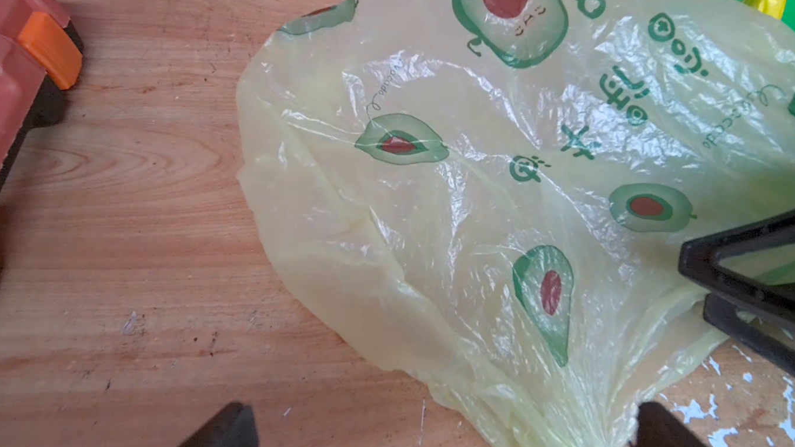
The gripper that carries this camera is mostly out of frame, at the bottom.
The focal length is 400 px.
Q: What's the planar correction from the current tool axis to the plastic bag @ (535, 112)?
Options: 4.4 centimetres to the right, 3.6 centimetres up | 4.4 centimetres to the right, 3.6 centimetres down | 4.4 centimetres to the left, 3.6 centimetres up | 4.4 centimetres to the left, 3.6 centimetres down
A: 4.4 centimetres to the right, 3.6 centimetres up
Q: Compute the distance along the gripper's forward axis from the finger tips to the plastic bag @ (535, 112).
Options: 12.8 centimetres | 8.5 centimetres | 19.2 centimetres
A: 12.8 centimetres
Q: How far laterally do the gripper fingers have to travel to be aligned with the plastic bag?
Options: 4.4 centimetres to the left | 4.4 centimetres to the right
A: 4.4 centimetres to the right
